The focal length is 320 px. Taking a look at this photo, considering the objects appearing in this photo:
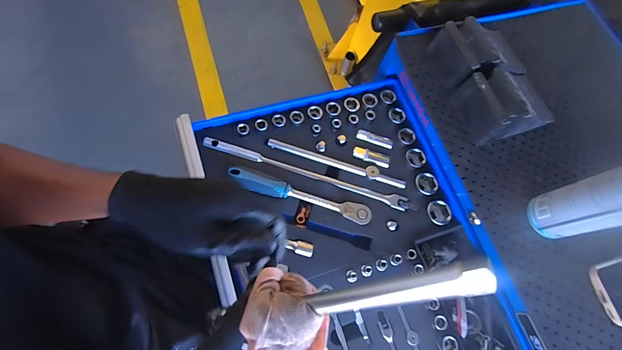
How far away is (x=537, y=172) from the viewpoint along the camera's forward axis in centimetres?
51.7

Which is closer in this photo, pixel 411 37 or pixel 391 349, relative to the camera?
pixel 391 349

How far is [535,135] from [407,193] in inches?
9.08

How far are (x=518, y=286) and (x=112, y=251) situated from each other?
56.9cm

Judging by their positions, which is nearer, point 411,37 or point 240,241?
point 240,241

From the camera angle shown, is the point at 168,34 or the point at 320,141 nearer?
the point at 320,141

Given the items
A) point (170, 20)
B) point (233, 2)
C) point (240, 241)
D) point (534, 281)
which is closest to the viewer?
point (240, 241)

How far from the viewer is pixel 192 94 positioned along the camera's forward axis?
1.622m

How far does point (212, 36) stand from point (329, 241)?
1638 mm

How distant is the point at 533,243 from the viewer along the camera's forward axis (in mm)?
475

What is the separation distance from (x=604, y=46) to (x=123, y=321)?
96.0 centimetres

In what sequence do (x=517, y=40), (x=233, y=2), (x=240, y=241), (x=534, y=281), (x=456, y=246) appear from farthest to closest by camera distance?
(x=233, y=2), (x=517, y=40), (x=456, y=246), (x=534, y=281), (x=240, y=241)

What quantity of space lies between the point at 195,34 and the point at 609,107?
1578 millimetres

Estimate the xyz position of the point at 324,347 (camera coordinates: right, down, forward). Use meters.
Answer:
(0.010, 0.130, 0.245)

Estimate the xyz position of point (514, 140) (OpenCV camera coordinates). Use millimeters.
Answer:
(331, -55, 528)

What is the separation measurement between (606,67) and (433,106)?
1.330 feet

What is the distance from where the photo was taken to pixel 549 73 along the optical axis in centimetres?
59.8

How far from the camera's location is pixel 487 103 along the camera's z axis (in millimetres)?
477

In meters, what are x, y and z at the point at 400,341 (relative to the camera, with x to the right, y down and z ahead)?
(0.131, 0.245, 0.477)

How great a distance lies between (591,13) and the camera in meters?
0.683

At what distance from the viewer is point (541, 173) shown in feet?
1.695

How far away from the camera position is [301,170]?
0.549m

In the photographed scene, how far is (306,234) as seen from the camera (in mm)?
514
